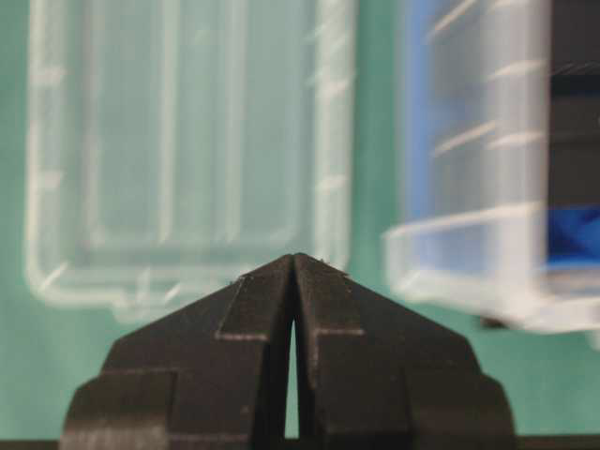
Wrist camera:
[request] How far into the scene is the point at <372, 320>, counting from the camera? Answer in cm. Round it. Answer in a sentence.
[reply] The point at <372, 320> sits about 10cm away.
[request] What depth would a depth sensor at the camera report for the point at <117, 289>? Answer in cm. Round it. Tell me briefly.
[reply] Maybe 37cm.
[request] How far does the point at <506, 60> lie from the point of view of this shot? Answer in cm. Round it. Tell me briefly.
[reply] 26cm from the camera.
